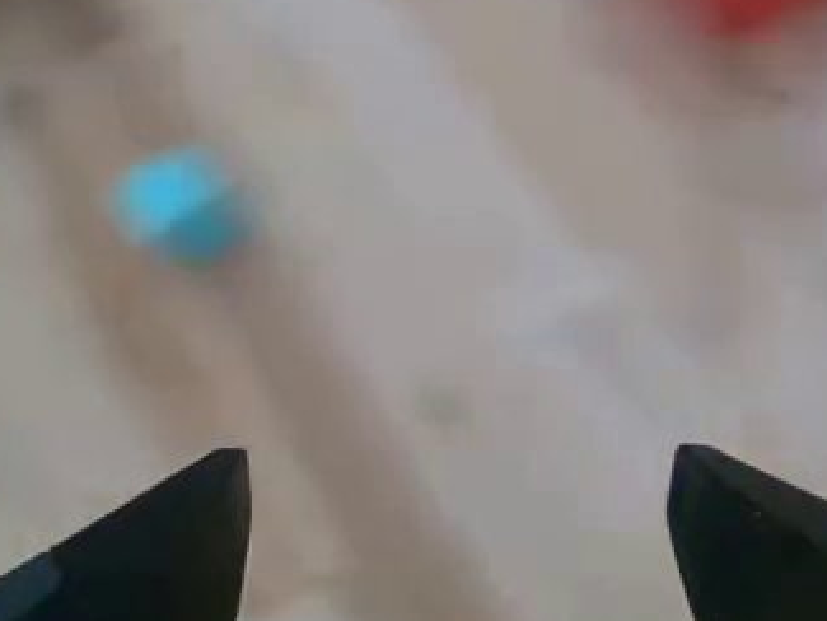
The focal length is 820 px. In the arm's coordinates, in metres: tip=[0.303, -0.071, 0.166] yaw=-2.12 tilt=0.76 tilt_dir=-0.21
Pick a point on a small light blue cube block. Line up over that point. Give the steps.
Small light blue cube block: pixel (179, 209)
Going straight down, the gripper lands at: (581, 578)
Offset right in the picture ≈ -0.133 m
Offset up in the picture ≈ 0.132 m
Picture right, in the arm's axes = (cos(yaw), sin(yaw)) = (cos(-2.12), sin(-2.12)) = (-0.522, -0.853)
Picture up, in the arm's axes = (-sin(yaw), cos(yaw)) = (0.853, -0.522)
Move = offset right · picture right + offset up · picture up = -0.133 · (-0.522, -0.853) + 0.132 · (0.853, -0.522) = (0.182, 0.045) m
Goal = tip + move = (0.303, -0.071) + (0.182, 0.045) = (0.485, -0.026) m
Distance to move = √(0.182² + 0.045²) = 0.187 m
Lined up to begin with (within 0.02 m)? 0.187 ≥ 0.02, so no
